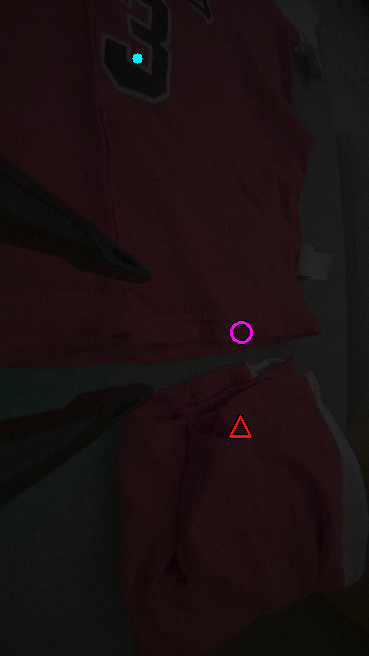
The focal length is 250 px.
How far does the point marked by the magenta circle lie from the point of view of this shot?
about 17.7 cm
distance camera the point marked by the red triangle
about 16.1 cm
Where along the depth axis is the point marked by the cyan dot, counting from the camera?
about 13.8 cm
